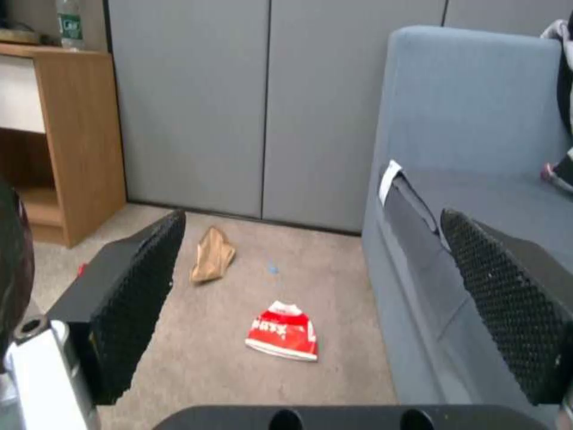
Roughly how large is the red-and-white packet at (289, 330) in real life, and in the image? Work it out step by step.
Actual span: about 16.1 cm
Endpoints: (252, 323), (316, 336)
Apparent span = sqrt((316 - 252)^2 + (336 - 323)^2) = 65 px
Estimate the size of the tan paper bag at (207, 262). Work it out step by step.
Actual span: about 18.0 cm
Endpoints: (194, 284), (225, 235)
Apparent span = sqrt((225 - 194)^2 + (284 - 235)^2) = 58 px
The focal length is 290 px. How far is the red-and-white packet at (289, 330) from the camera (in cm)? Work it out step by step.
Depth = focal length * actual span / apparent span = 290 * 16.1 / 65 = 71.8 cm
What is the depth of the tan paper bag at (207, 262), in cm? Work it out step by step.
Depth = focal length * actual span / apparent span = 290 * 18.0 / 58 = 90.0 cm
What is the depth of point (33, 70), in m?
0.790
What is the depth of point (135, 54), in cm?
108.5
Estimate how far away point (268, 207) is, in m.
1.223
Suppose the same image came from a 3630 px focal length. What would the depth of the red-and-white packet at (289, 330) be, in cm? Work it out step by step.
Depth = focal length * actual span / apparent span = 3630 * 16.1 / 65 = 899.1 cm
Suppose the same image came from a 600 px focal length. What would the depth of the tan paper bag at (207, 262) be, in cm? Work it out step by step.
Depth = focal length * actual span / apparent span = 600 * 18.0 / 58 = 186.2 cm
